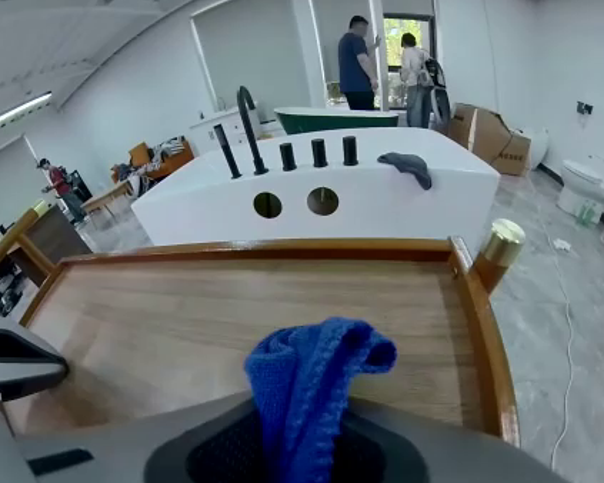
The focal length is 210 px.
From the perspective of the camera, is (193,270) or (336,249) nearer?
(336,249)

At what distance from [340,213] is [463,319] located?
0.669 metres

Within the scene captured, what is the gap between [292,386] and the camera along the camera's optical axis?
7.0 centimetres

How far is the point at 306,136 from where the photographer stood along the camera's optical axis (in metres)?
1.190

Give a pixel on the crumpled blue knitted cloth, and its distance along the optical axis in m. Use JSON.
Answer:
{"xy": [304, 387], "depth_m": 0.065}

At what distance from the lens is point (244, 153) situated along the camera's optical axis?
1.110m

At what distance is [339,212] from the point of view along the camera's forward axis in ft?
2.515

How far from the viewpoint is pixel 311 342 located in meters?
0.081

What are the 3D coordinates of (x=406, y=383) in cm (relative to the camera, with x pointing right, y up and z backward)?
(5.9, -7.5, -9.6)

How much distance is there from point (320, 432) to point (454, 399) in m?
0.083

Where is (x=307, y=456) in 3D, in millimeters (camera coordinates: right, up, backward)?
(3, -72, -51)

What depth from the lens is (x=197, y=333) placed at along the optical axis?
0.145 metres

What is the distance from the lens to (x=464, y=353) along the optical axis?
10.0 cm

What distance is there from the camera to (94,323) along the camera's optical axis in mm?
173

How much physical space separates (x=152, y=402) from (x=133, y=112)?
16.431 ft

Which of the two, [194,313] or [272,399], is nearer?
[272,399]

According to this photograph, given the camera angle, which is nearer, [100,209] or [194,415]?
[194,415]

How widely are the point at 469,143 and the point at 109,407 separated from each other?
9.827 feet
